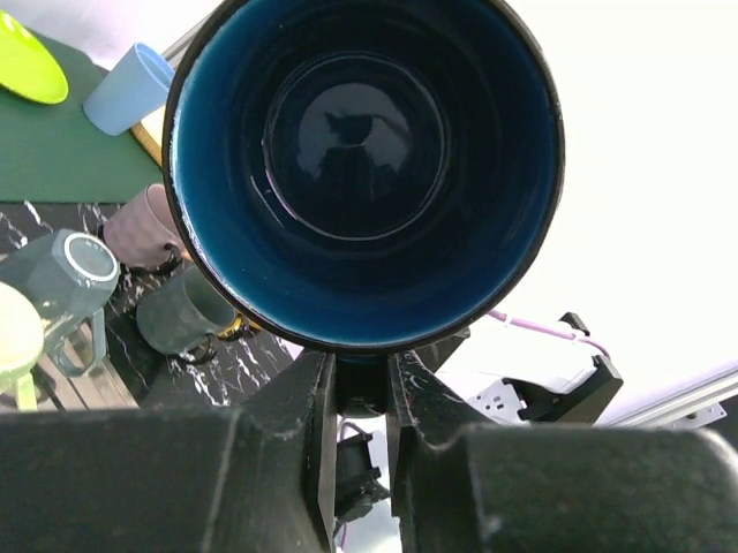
1. Would pulling the handle at (70, 369) toward the dark blue mug at (364, 149) mean dragging it to the right in the image?
Yes.
2. From the camera's view, would pushing the dark blue mug at (364, 149) on its right side make it slide toward the handle at (70, 369)?
Yes.
